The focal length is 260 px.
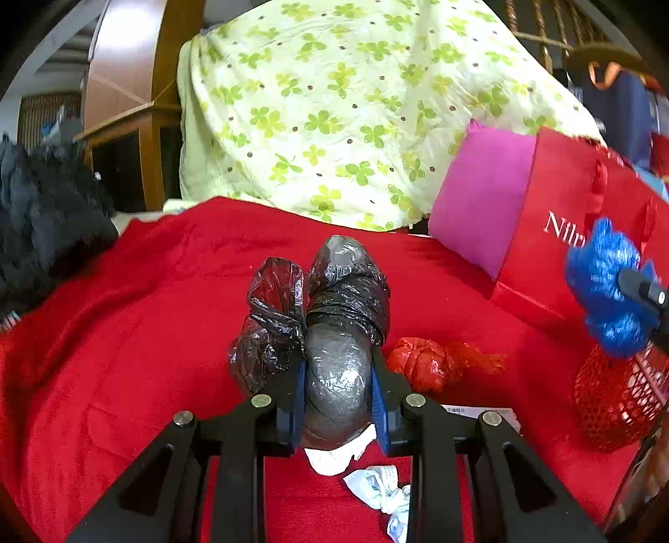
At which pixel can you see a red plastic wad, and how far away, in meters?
[426,364], 0.235 meters

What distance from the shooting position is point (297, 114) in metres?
0.745

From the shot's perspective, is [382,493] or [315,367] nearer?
[315,367]

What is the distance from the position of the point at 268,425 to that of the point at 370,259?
10.7 centimetres

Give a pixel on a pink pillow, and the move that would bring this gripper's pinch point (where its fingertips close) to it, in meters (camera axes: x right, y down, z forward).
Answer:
(480,200), offset (0.323, -0.225, 0.346)

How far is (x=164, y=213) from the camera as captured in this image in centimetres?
64.4

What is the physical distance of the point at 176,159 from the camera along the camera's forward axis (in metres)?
0.775

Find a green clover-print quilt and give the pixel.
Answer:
(356, 105)

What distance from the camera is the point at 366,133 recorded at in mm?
798

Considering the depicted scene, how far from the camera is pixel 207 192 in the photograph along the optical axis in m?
0.843

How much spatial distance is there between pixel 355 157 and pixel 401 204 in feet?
0.763

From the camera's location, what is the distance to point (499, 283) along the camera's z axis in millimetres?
376

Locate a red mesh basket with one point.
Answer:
(619, 401)

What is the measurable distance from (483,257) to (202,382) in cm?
56.1

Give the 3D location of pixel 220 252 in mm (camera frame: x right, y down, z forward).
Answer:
(-237, -72, 498)

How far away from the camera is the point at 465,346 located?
241 mm

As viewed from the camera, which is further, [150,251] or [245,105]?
[245,105]

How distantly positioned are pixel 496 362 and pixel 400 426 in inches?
8.28

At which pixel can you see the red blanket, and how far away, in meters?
(125, 335), 0.296 meters

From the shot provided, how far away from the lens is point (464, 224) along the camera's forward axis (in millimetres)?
533

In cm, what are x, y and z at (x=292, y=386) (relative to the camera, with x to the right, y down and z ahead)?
(-1.5, 3.5, 8.4)

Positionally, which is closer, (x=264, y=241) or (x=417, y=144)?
(x=264, y=241)
